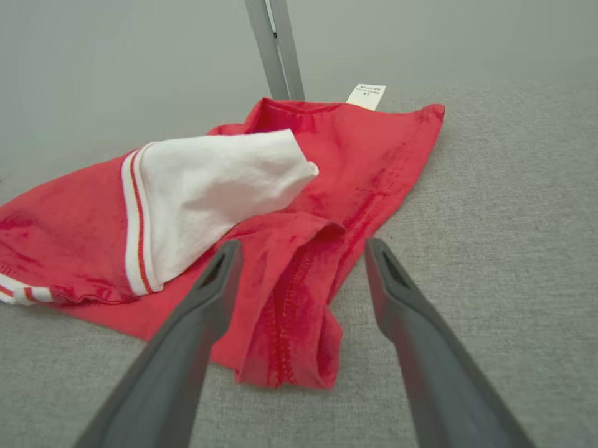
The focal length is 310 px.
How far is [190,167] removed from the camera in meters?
0.166

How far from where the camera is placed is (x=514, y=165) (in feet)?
0.681

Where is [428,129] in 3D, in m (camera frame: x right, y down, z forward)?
(0.097, -0.070, 0.230)

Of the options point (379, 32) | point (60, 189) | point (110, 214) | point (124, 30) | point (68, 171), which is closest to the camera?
point (110, 214)

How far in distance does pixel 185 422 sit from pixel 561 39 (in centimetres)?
81.0

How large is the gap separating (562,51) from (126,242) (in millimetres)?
789

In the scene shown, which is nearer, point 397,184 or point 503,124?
point 397,184

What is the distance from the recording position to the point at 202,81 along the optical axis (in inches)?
27.65

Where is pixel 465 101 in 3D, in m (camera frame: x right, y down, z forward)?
(0.156, -0.115, 0.290)

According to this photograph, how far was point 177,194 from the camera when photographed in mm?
172

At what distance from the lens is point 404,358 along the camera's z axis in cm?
7.5

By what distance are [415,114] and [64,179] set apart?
279 millimetres

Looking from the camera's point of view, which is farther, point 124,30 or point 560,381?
point 124,30

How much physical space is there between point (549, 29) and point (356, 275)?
690 mm

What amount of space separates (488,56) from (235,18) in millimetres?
503

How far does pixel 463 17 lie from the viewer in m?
0.557

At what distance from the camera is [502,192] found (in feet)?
0.627

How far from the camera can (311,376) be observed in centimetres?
12.3

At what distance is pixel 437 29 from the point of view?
0.574m

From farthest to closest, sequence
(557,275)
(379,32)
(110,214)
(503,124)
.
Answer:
(379,32)
(503,124)
(110,214)
(557,275)

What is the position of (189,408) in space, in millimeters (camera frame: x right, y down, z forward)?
(-23, 40, 65)

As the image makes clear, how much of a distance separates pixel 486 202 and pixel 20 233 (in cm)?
33.6

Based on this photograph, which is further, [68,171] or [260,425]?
[68,171]
